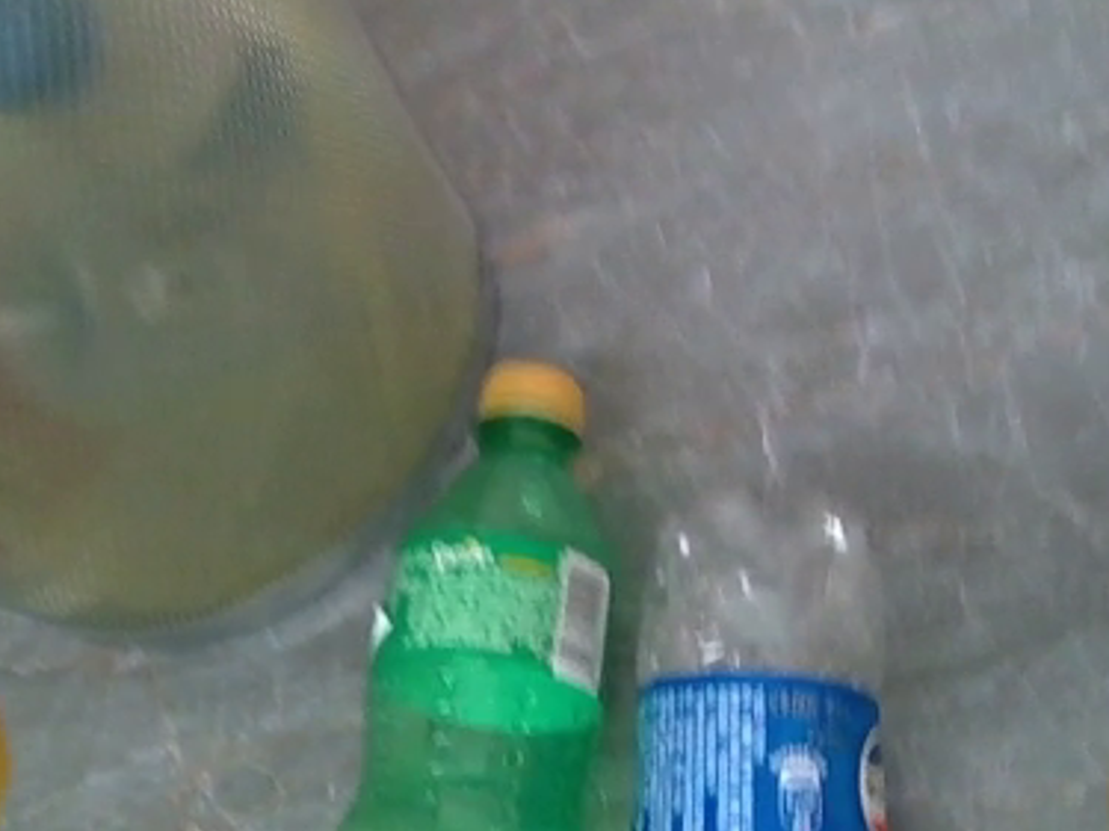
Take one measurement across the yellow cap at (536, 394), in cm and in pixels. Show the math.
Physical size ≈ 3.0 cm
Endpoints: (482, 386), (584, 402)
Size in pixels = √((584 − 482)² + (402 − 386)²) = 103 px
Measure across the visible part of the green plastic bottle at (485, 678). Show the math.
Physical size ≈ 5.5 cm
Endpoints: (374, 664), (595, 692)
Size in pixels = √((595 − 374)² + (692 − 664)²) = 223 px
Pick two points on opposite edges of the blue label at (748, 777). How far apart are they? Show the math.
Physical size ≈ 5.2 cm
Endpoints: (642, 771), (881, 785)
Size in pixels = √((881 − 642)² + (785 − 771)²) = 239 px
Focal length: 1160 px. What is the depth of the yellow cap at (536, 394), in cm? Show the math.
Depth = focal length × physical size / size in pixels = 1160 × 3.0 / 103 = 33.8 cm
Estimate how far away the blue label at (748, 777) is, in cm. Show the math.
Depth = focal length × physical size / size in pixels = 1160 × 5.2 / 239 = 25.2 cm
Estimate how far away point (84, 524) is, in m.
0.299
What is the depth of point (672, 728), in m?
0.253
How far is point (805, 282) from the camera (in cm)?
37.3
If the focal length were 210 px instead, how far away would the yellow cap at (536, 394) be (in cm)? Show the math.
Depth = focal length × physical size / size in pixels = 210 × 3.0 / 103 = 6.1 cm
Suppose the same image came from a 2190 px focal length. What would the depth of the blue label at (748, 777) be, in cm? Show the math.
Depth = focal length × physical size / size in pixels = 2190 × 5.2 / 239 = 47.6 cm
